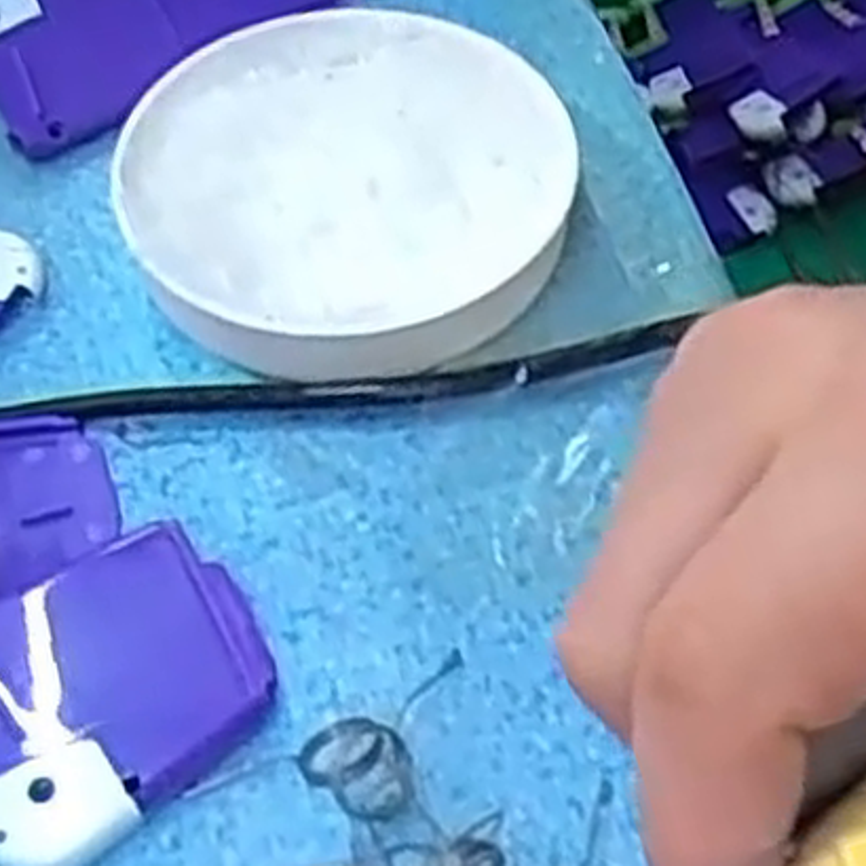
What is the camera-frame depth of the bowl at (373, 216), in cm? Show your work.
Edge pixels: (110, 193), (577, 193)
Real size across the line of sight ≈ 11.2 cm
Size in the image = 577 − 110 = 467 px
Focal length ≈ 1520 px
Depth = focal length × real size ÷ size in the image = 1520 × 11.2 ÷ 467 = 36.5 cm
